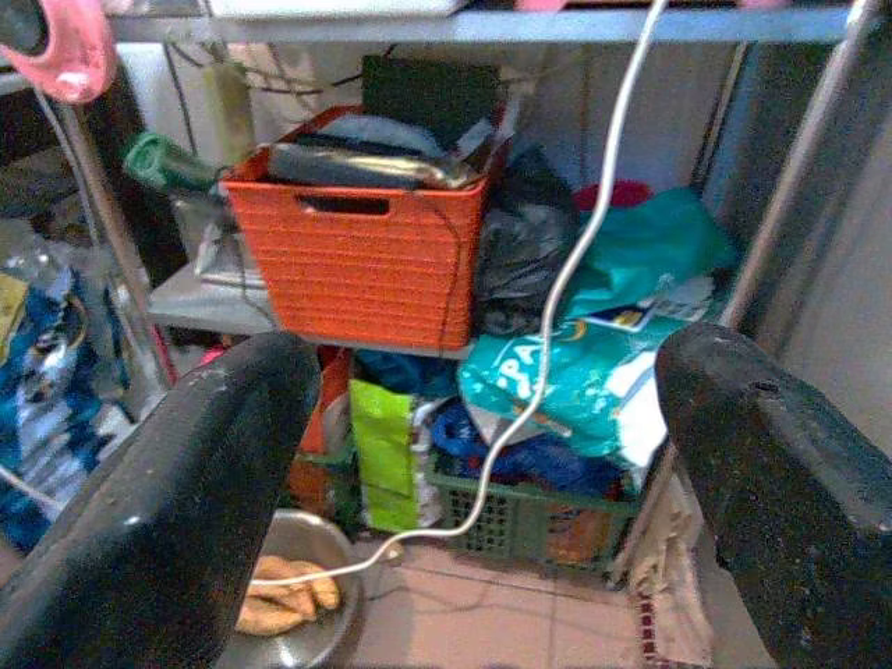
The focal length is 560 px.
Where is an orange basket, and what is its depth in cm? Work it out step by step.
Location: (370, 265)
Edge pixels: (245, 238), (473, 264)
Size in pixels = sqrt((473 - 245)**2 + (264 - 238)**2) = 229 px
Real size ~ 27.0 cm
Distance = focal length * real size / size in pixels = 560 * 27.0 / 229 = 66.0 cm
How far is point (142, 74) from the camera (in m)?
0.96
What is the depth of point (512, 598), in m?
0.93
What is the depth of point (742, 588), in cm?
7.7
